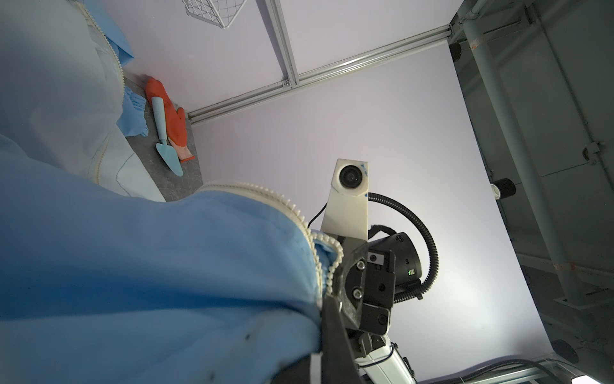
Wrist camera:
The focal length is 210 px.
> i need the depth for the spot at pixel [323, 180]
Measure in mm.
749 mm
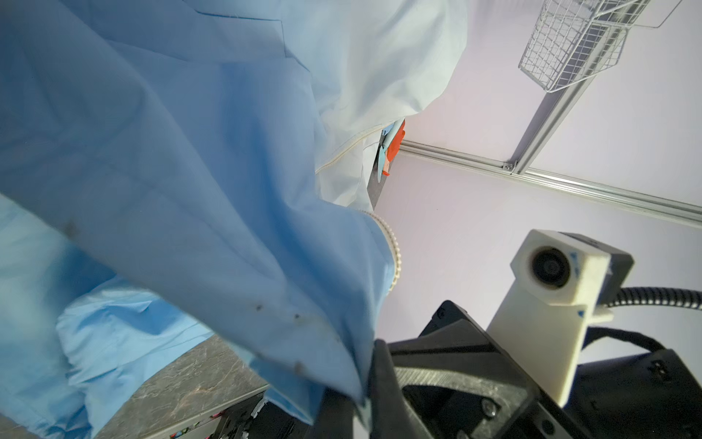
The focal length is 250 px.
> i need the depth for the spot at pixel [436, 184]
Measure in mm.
841 mm
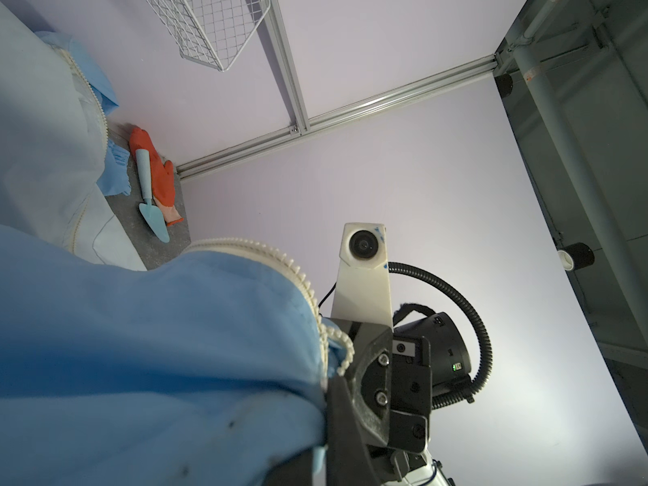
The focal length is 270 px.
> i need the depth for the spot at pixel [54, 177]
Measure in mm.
272 mm
